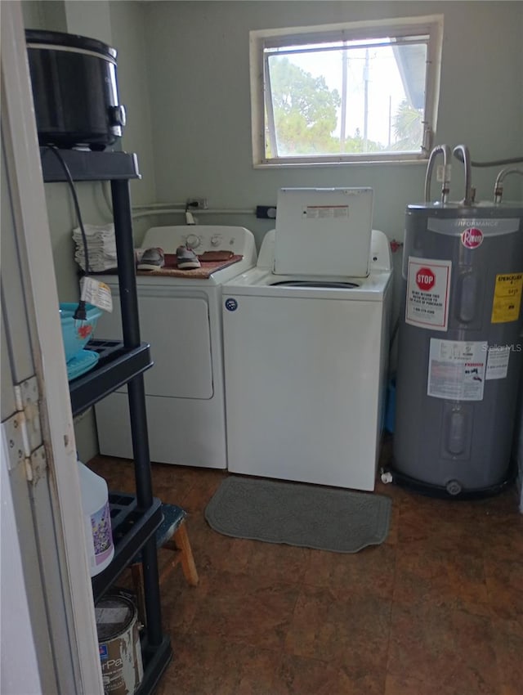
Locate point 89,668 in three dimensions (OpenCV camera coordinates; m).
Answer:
(-0.27, 0.50, 0.84)

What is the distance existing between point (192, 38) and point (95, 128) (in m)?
2.10

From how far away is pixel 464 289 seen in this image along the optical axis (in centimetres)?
195

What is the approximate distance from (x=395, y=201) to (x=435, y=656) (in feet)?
6.55

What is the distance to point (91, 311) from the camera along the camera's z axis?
42.9 inches

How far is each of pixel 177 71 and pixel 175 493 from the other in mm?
2122

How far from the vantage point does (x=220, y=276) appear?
224 cm

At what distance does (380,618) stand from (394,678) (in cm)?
20

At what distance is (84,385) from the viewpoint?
1019mm

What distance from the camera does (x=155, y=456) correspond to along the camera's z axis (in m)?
2.48

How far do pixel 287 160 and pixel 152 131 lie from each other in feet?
2.48

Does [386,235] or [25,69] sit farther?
[386,235]

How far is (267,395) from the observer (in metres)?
2.25

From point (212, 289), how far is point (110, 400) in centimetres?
74

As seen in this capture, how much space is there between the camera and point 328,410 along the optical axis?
218cm

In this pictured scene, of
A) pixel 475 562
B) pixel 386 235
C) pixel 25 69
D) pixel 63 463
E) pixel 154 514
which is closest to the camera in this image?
pixel 25 69

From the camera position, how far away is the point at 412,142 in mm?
2689

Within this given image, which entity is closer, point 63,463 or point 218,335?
point 63,463

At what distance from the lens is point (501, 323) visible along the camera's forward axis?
1990mm

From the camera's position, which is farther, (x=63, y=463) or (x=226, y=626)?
(x=226, y=626)

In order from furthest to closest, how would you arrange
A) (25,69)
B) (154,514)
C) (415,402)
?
(415,402), (154,514), (25,69)

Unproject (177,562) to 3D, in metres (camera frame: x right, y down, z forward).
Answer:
(-0.27, 0.69, 1.73)

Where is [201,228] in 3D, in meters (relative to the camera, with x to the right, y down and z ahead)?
(-0.31, -0.61, 2.77)
